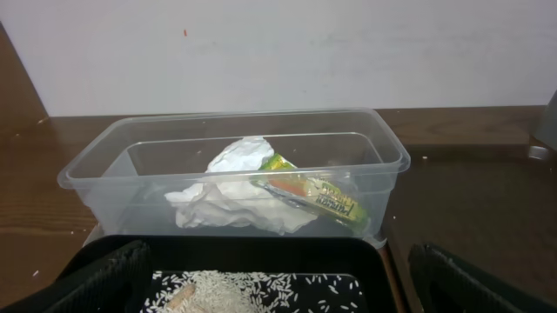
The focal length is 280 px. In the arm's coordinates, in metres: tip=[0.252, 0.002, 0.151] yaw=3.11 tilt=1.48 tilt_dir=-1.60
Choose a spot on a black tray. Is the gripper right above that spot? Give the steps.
Black tray: at (261, 252)
Where the gripper would land: below the picture
Offset right in the picture ≈ -0.021 m
Offset up in the picture ≈ 0.114 m
Picture right, in the arm's axes = (cos(yaw), sin(yaw)) = (cos(3.11), sin(3.11)) = (-1.000, 0.032)
Picture up, in the arm's axes = (-sin(yaw), cos(yaw)) = (-0.032, -1.000)
Move = offset right × picture right + offset up × picture up = -0.021 × (-1.000, 0.032) + 0.114 × (-0.032, -1.000) = (0.017, -0.115) m
Target = tip + move = (0.252, 0.002) + (0.017, -0.115) = (0.269, -0.113) m
Length of the move = √(0.017² + (-0.115)²) = 0.116 m
Lined up (within 0.02 m)? 0.116 ≥ 0.02, so no
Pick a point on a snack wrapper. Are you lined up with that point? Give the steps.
Snack wrapper: at (318, 196)
Where the gripper would land: below the picture
Offset right in the picture ≈ 0.033 m
Offset up in the picture ≈ 0.140 m
Picture right, in the arm's axes = (cos(yaw), sin(yaw)) = (cos(3.11), sin(3.11)) = (-1.000, 0.032)
Picture up, in the arm's axes = (-sin(yaw), cos(yaw)) = (-0.032, -1.000)
Move = offset right × picture right + offset up × picture up = 0.033 × (-1.000, 0.032) + 0.140 × (-0.032, -1.000) = (-0.037, -0.139) m
Target = tip + move = (0.252, 0.002) + (-0.037, -0.139) = (0.215, -0.137) m
Length of the move = √((-0.037)² + (-0.139)²) = 0.144 m
Lined up (within 0.02 m)? 0.144 ≥ 0.02, so no
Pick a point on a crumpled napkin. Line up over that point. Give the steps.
Crumpled napkin: at (231, 204)
Where the gripper would land: below the picture
Offset right in the picture ≈ -0.048 m
Offset up in the picture ≈ 0.139 m
Picture right, in the arm's axes = (cos(yaw), sin(yaw)) = (cos(3.11), sin(3.11)) = (-1.000, 0.032)
Picture up, in the arm's axes = (-sin(yaw), cos(yaw)) = (-0.032, -1.000)
Move = offset right × picture right + offset up × picture up = -0.048 × (-1.000, 0.032) + 0.139 × (-0.032, -1.000) = (0.044, -0.141) m
Target = tip + move = (0.252, 0.002) + (0.044, -0.141) = (0.296, -0.139) m
Length of the move = √(0.044² + (-0.141)²) = 0.148 m
Lined up to begin with (within 0.02 m)? 0.148 ≥ 0.02, so no
